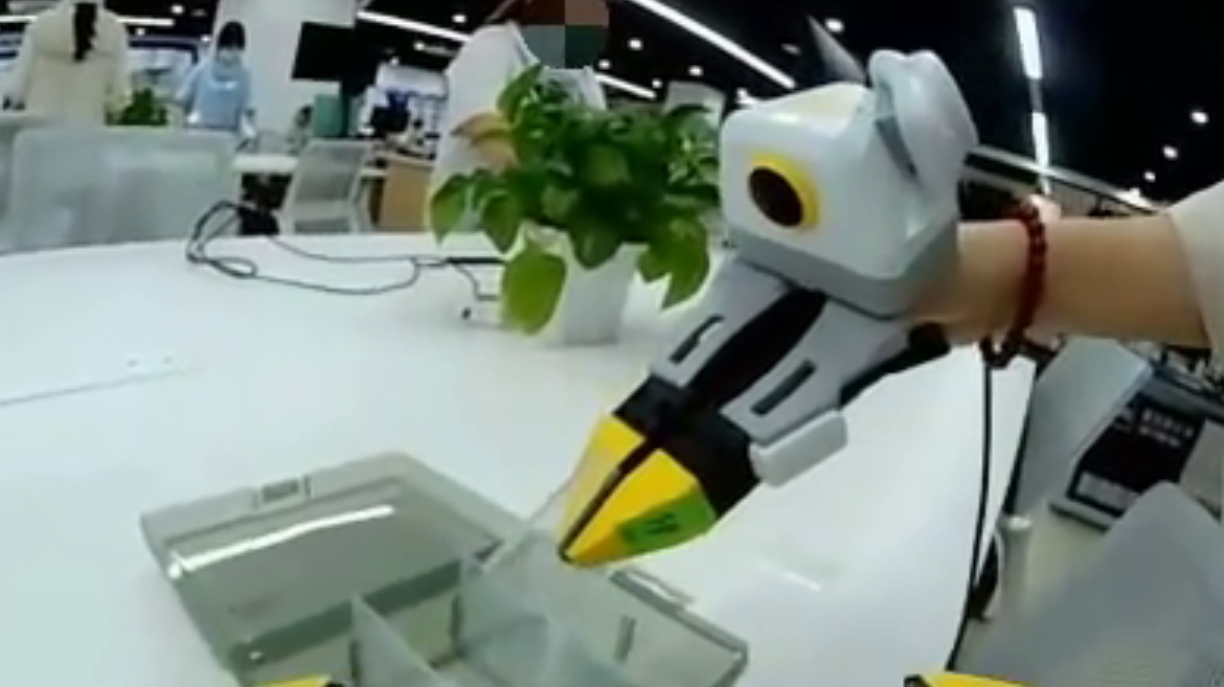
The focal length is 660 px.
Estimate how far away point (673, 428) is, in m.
0.222
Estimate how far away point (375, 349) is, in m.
0.618
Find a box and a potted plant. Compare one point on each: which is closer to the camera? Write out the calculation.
Box: pixel (685, 654), depth ≈ 25.7 cm
Potted plant: pixel (588, 199), depth ≈ 69.0 cm
Depths: 25.7 < 69.0
Closer: box
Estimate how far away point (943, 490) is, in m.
0.568
